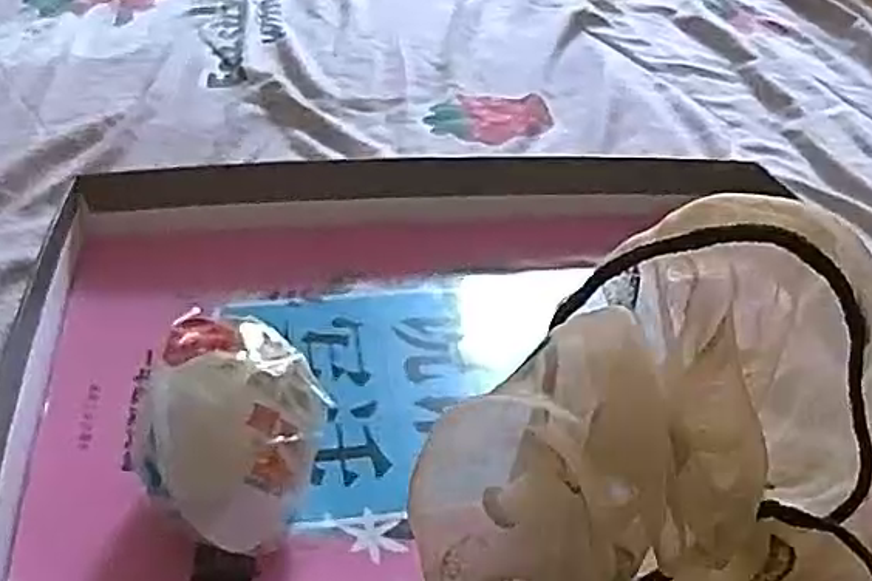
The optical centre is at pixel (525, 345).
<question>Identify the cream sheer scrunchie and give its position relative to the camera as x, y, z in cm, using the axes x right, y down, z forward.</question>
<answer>(2.1, 1.4, 11.4)</answer>
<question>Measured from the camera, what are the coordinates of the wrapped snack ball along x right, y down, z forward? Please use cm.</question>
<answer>(-7.2, 1.5, 23.2)</answer>
